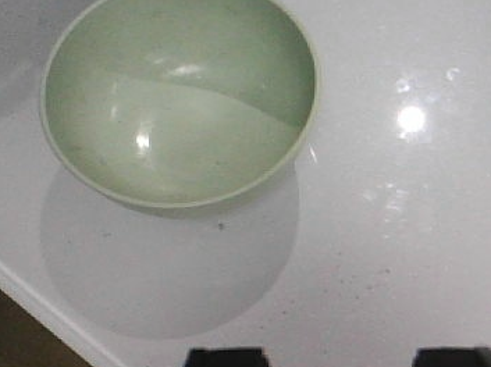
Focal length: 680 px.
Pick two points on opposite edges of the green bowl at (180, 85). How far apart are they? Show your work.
Actual size ~ 12.9 cm
Edge pixels: (42, 91), (316, 91)
Size in the image = 316 - 42 = 274 px
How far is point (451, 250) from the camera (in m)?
0.36
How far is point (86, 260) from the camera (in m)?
0.35
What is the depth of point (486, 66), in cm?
41.0
